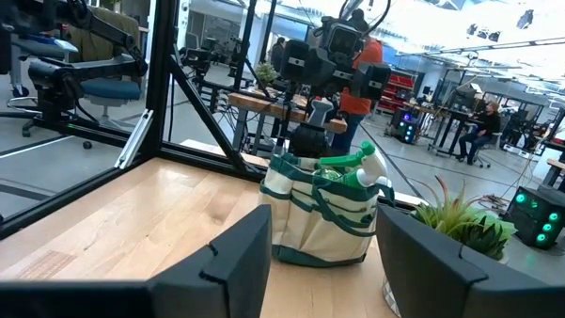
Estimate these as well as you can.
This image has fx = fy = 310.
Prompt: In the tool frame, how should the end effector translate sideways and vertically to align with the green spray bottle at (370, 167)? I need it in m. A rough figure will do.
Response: 0.08 meters right, then 0.08 meters down

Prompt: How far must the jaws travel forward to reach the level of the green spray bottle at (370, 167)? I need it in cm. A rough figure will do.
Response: 28 centimeters

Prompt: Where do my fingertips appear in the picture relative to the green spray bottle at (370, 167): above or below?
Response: below

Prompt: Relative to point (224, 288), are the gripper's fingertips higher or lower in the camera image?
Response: higher

